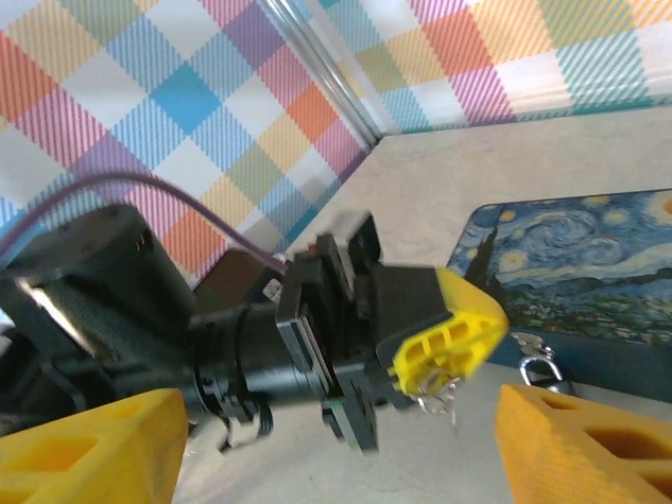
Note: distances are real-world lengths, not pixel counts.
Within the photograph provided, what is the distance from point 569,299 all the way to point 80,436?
291 mm

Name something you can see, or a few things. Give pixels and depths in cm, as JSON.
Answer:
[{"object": "blue tin", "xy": [592, 262], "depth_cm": 28.8}, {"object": "key", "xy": [437, 396], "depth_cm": 19.6}, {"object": "table", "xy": [444, 198], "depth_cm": 57.8}, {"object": "padlock", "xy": [539, 370], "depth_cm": 30.2}]

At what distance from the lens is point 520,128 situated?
0.579 metres

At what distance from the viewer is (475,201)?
0.534 m

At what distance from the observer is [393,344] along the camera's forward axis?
0.182m

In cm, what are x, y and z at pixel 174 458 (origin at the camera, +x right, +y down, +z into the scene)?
(-3.5, 4.5, 8.9)

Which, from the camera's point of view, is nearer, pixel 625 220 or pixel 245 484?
pixel 625 220

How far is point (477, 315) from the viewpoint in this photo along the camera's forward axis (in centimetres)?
19.0

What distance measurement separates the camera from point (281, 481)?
0.420m

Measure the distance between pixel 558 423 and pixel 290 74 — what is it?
827mm

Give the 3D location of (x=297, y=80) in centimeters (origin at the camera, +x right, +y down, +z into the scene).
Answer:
(-7.4, -33.5, 81.0)

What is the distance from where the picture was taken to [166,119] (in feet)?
2.278

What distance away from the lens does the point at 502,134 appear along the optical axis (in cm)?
59.9

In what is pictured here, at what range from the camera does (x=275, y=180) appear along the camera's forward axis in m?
0.819

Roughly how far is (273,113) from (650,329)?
704 millimetres

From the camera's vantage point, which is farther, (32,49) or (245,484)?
(32,49)

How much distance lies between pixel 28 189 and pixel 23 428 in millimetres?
543

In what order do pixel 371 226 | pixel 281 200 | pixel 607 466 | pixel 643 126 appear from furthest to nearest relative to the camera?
pixel 281 200 → pixel 643 126 → pixel 371 226 → pixel 607 466
